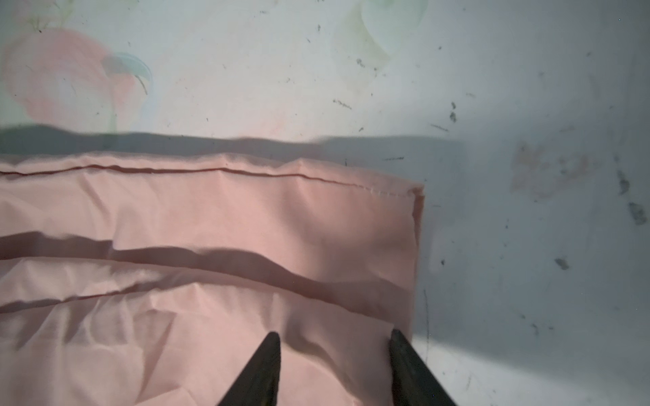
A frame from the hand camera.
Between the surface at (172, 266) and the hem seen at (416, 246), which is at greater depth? I think the surface at (172, 266).
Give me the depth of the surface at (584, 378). 3.8 inches from the camera.
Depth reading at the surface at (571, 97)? That's 3.9 inches.
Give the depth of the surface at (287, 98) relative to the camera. Around 5.2 inches.
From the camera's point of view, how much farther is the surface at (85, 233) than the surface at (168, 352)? Just about 1.0 inches.
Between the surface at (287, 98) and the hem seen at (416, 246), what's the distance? 4.1 inches or so.
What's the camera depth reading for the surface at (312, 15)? The depth is 5.1 inches.
